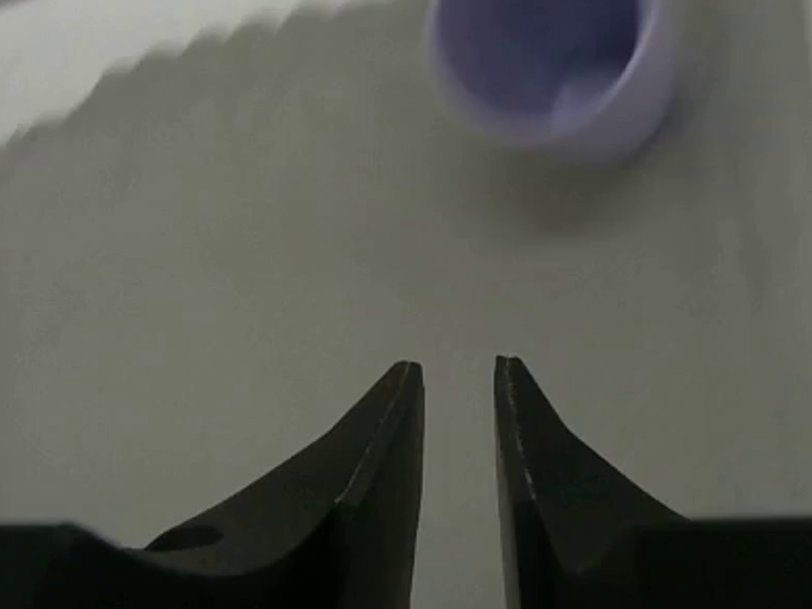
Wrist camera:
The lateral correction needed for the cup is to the right.
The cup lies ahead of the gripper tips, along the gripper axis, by 8 inches.
